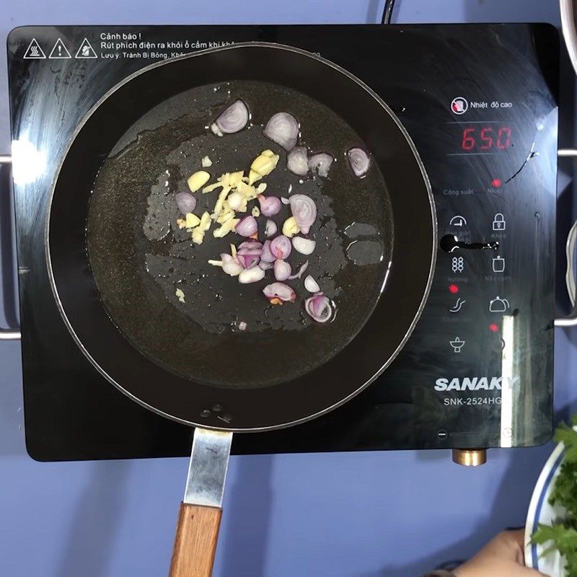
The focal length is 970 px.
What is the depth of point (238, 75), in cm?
63.0
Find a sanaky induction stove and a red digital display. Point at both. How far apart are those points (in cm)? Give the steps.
Sanaky induction stove: at (475, 202), depth ≈ 64.9 cm
Red digital display: at (485, 138), depth ≈ 64.5 cm
Difference in the image plane ≈ 4.2 cm
Depth difference = 64.9 − 64.5 = 0.4 cm
Distance = √(difference in the image plane² + depth difference²) = √(4.2² + 0.4²) = 4.2 cm
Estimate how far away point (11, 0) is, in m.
0.667
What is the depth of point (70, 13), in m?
0.670
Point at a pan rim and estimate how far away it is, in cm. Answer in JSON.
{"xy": [220, 50], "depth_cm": 59.2}
